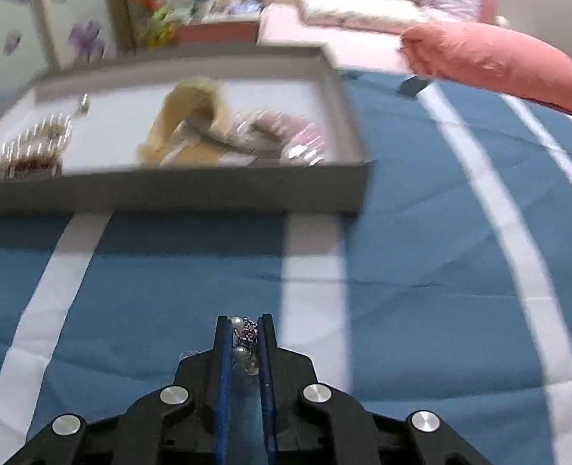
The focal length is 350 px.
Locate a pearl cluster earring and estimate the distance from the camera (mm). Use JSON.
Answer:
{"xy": [246, 350], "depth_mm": 120}

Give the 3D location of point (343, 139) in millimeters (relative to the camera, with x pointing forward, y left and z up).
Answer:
(224, -39, 61)

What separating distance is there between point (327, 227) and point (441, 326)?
0.078 m

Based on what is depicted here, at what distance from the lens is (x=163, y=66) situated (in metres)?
0.308

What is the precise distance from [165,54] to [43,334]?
0.288 meters

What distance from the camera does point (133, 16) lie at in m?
1.686

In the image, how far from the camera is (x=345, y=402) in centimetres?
7.1

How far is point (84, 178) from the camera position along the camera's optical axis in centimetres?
16.6

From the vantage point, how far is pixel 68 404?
112 millimetres

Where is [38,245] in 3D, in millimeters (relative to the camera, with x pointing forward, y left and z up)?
(170, 145, -7)

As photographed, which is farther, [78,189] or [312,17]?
[312,17]

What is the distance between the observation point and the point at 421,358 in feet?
0.445

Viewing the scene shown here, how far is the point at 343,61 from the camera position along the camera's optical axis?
1142 mm

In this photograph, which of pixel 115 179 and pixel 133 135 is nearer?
pixel 115 179

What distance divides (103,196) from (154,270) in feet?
0.183

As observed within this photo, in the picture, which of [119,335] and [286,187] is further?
[286,187]

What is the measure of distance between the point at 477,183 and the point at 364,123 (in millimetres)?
100

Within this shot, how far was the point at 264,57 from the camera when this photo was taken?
0.311 metres
